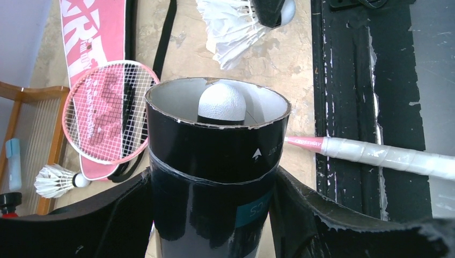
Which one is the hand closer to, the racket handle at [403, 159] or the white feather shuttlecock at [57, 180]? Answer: The racket handle.
